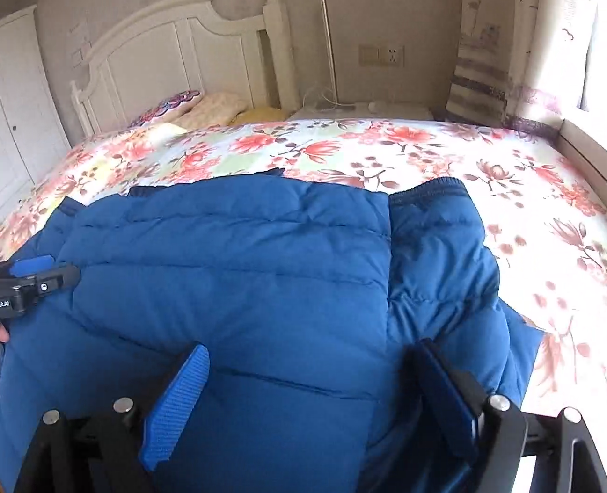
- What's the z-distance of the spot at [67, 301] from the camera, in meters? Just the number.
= 0.150
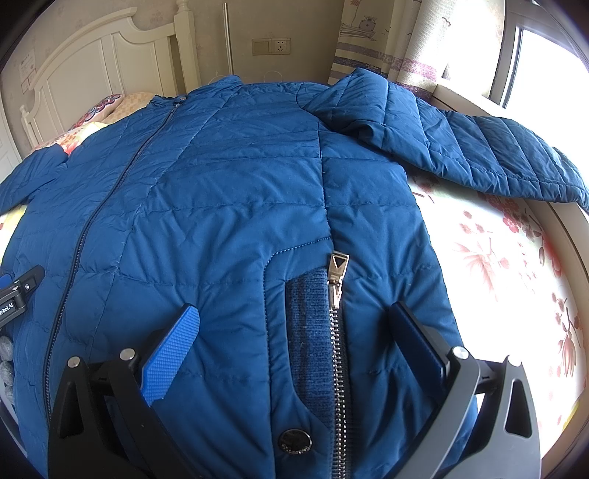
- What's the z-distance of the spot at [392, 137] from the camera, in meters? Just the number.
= 0.177
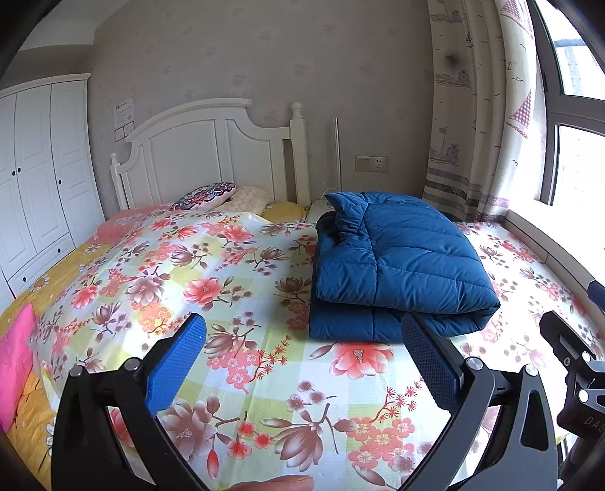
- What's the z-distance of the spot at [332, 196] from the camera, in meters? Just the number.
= 0.414
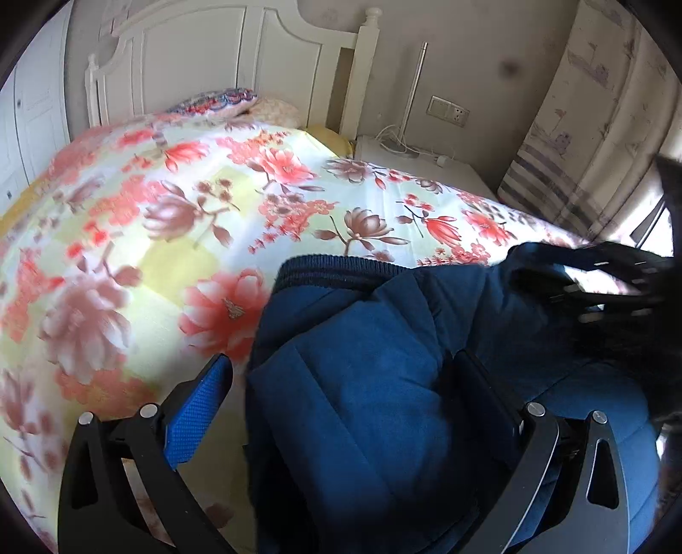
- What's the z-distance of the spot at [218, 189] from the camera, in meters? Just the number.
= 0.228
